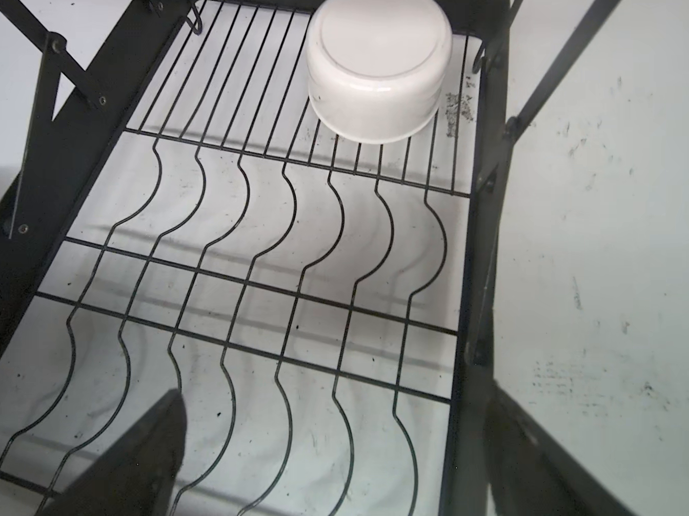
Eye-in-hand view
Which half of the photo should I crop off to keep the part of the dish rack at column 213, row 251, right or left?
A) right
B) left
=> A) right
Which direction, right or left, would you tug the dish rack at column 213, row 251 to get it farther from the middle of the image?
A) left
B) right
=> A) left
